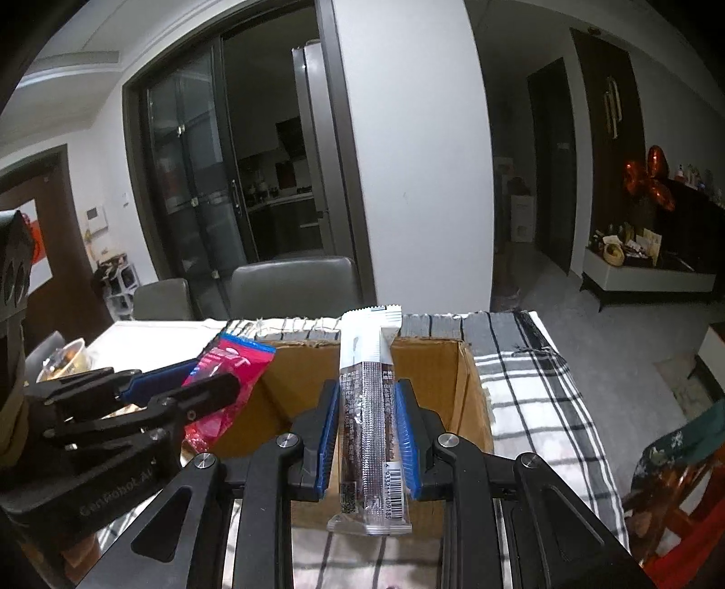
Estimate depth: the point at [270, 432]. Tell me briefly. It's 31 cm away.
From where the camera stands, is the point at [393, 229] or the point at [311, 379] closer? Tell me briefly. That would be the point at [311, 379].
How much is the distance from the point at [519, 163] to the point at [187, 240]? Tell me briefly. I get 346 cm.
Estimate depth: the point at [187, 240]. Tell me briefly. 157 cm from the camera.
Between the point at [394, 79] and the point at [406, 294], which is at greater depth? Tell me briefly. That's the point at [406, 294].
How far off is the point at [519, 163] from whoever took this picture? Tell me briefly. Around 263 cm.
How far from the point at [406, 294] is the point at [393, 229]? Tell me briefly. The distance is about 35 cm.
Straight-line distance, the point at [394, 79] to the point at [311, 379]? Tell me briefly. Close to 122 cm.
